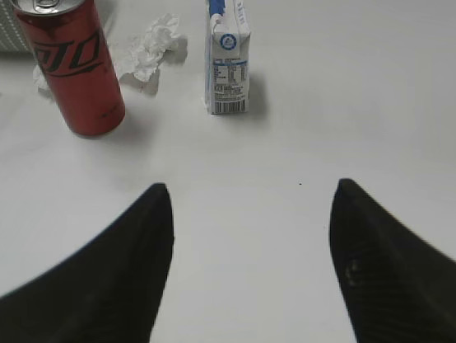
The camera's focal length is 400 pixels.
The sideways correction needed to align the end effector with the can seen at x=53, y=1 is 13 centimetres left.
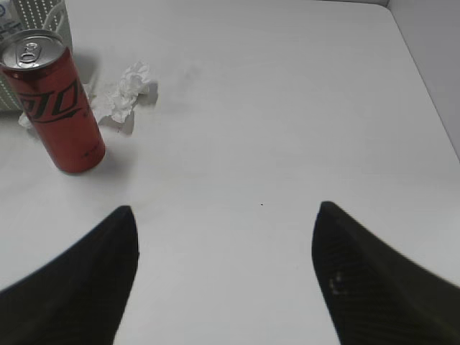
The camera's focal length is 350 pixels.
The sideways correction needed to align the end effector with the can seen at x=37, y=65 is 14 centimetres left.
